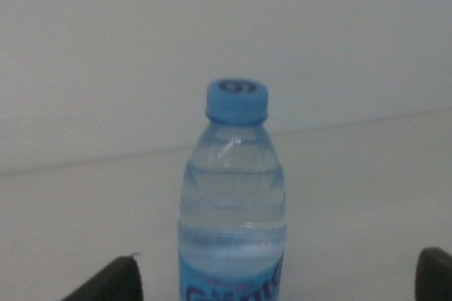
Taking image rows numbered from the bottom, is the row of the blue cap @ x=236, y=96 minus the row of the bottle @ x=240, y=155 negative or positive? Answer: Positive.
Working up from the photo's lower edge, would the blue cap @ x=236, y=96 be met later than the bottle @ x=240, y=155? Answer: Yes.
